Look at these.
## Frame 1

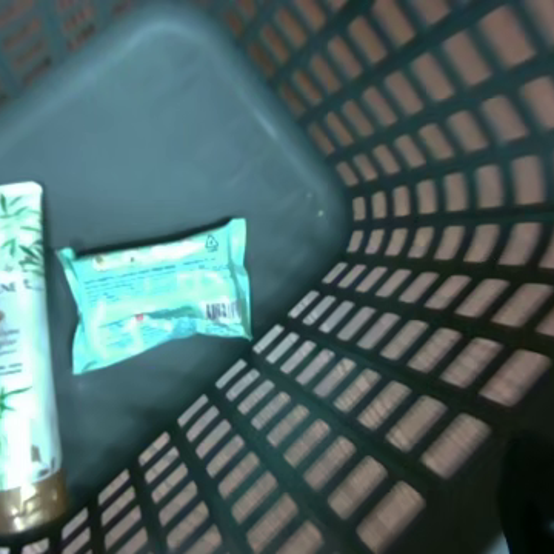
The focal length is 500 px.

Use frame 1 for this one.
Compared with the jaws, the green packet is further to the left in the image.
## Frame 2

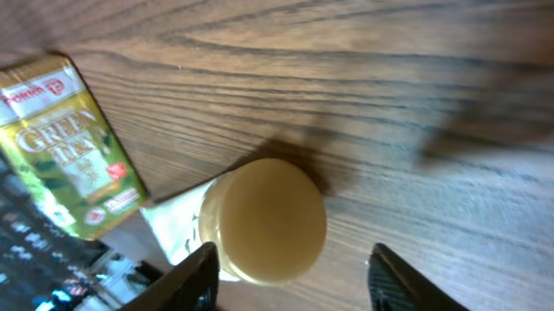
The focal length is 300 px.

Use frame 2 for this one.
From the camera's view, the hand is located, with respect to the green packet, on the right.
